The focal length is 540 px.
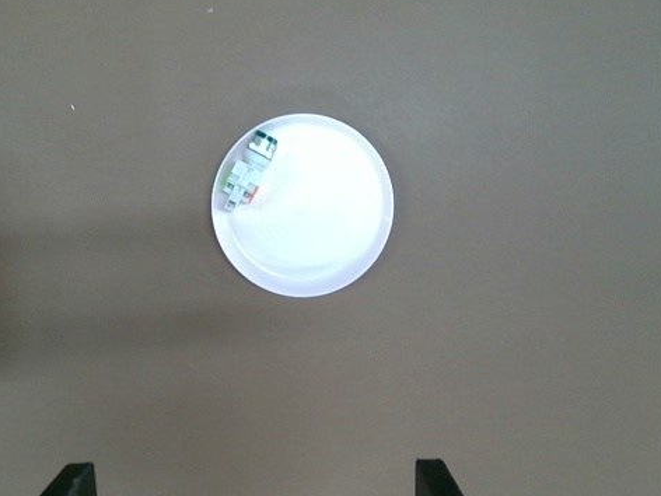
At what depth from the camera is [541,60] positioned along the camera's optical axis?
0.567 metres

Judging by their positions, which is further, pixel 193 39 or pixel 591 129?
pixel 591 129

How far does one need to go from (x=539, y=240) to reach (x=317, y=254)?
239 millimetres

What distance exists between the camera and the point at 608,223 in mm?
599

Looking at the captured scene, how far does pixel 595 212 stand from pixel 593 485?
12.74 inches

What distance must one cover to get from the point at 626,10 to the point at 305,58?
32.2 cm

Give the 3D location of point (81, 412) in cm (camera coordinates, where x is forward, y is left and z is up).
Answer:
(58.0, 27.9, -18.5)

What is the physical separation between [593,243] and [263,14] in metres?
0.417

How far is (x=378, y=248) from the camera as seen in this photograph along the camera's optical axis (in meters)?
0.569

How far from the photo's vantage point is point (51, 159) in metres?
0.538

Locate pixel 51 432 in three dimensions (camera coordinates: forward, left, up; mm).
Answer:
(580, 316, -209)

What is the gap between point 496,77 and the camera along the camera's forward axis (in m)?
0.565

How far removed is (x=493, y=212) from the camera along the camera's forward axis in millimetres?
586

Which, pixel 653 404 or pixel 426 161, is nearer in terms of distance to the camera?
pixel 426 161

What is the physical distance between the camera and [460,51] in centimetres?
55.9

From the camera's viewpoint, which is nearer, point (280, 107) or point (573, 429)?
point (280, 107)

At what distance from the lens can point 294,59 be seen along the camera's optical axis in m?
0.546

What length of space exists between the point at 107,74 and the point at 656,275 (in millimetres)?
616

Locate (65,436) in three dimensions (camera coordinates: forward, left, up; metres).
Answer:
(0.583, 0.301, -0.214)

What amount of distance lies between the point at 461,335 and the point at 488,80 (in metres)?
0.268

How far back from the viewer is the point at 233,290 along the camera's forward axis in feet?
1.887

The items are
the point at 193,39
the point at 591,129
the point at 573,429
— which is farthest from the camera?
the point at 573,429

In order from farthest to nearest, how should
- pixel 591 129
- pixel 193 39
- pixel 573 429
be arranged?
pixel 573 429 > pixel 591 129 > pixel 193 39
